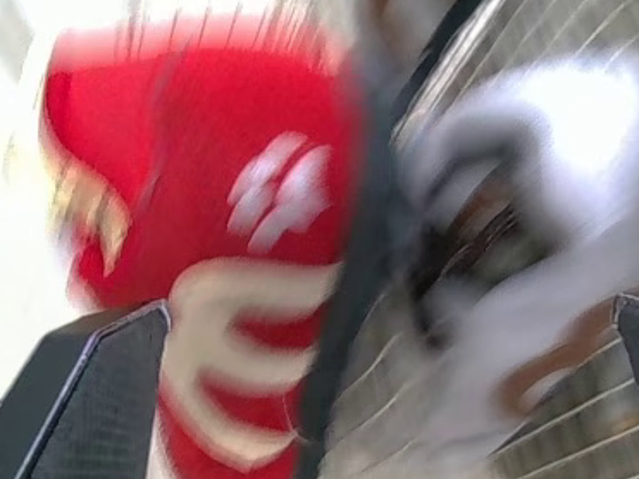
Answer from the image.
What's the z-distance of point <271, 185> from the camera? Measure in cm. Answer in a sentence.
The distance from the camera to point <271, 185> is 14.0 centimetres.
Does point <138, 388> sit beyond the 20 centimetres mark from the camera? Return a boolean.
false
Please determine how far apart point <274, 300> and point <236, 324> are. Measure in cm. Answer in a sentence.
As the crow flies, point <274, 300> to point <236, 324> is 1.2 centimetres.
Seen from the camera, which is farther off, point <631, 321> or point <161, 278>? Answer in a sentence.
For point <631, 321> versus point <161, 278>, the deeper object is point <161, 278>.
